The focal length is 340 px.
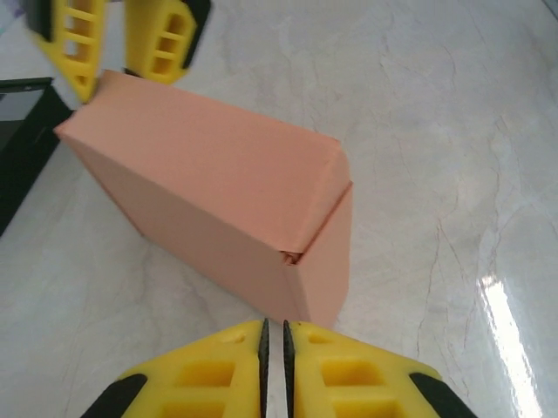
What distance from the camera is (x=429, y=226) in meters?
0.231

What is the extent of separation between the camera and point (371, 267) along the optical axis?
8.63 inches

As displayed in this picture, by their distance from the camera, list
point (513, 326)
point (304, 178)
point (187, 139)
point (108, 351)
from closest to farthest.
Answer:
point (304, 178)
point (187, 139)
point (513, 326)
point (108, 351)

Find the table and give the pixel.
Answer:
[436,131]

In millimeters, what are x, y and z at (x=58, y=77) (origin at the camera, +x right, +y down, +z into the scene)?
(-258, -159, 406)

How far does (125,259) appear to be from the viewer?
24.6 cm

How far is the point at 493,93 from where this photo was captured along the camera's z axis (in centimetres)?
29.9

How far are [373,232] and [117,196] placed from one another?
0.546 feet

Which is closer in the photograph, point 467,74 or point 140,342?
point 140,342

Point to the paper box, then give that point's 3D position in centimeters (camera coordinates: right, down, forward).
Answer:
(218, 201), at (-2.0, -0.3, 12.5)

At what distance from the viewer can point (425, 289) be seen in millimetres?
207

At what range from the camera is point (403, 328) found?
0.196 m

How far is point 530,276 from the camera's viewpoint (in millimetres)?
203

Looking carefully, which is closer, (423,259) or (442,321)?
(442,321)

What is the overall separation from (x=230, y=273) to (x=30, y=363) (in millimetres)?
147

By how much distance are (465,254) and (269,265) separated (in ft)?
0.499

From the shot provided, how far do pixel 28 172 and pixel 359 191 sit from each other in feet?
0.928

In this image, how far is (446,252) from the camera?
0.718 feet

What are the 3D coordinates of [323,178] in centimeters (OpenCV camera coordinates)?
(1.6, -1.0, 11.3)
